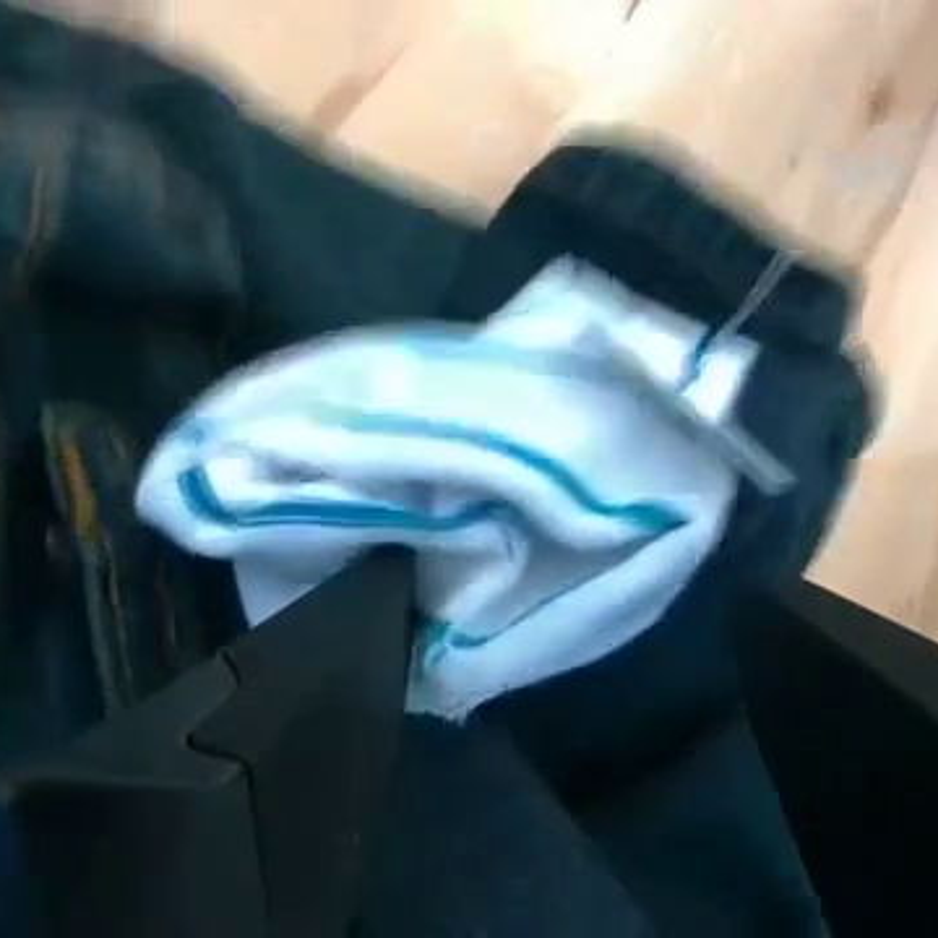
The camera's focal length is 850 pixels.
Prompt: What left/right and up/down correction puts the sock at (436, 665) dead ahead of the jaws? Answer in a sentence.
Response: To aim the arm at the sock at (436, 665), jog it 17 mm to the left and 15 mm down.

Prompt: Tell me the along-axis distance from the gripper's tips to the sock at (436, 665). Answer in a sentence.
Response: The axial distance from the jaws to the sock at (436, 665) is 10 mm.

